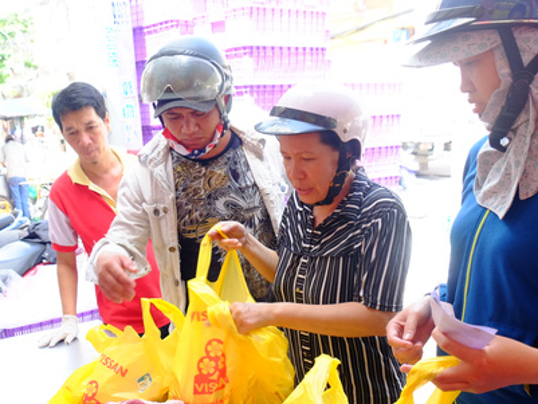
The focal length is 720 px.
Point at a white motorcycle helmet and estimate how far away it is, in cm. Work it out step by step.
Location: (319, 120)
Edges: (287, 90), (360, 157)
Apparent size = sqrt((360 - 287)^2 + (157 - 90)^2) = 99 px
Real size ≈ 21.2 cm
Distance from the camera = focal length * real size / apparent size = 720 * 21.2 / 99 = 154.2 cm
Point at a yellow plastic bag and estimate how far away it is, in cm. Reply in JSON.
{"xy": [227, 353], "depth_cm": 163.9}
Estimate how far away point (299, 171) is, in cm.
160.0
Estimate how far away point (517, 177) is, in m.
1.346
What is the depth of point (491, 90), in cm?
138.5
